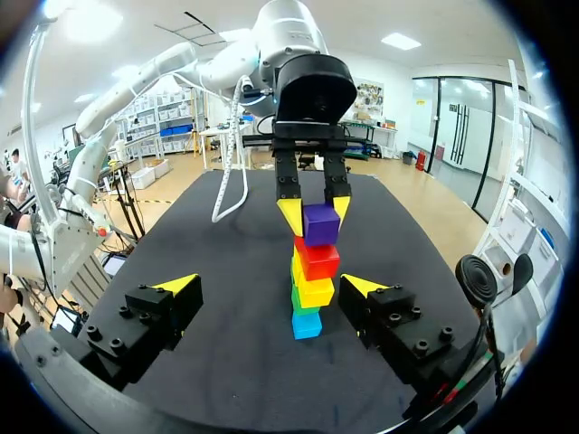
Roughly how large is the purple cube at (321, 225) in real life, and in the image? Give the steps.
Actual size ≈ 3.9 cm
Edge pixels: (320, 205), (322, 245)
Size in the image = √((322 - 320)² + (245 - 205)²) = 40 px
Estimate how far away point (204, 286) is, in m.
0.270
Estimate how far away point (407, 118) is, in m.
3.673
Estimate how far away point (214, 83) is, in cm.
25.1
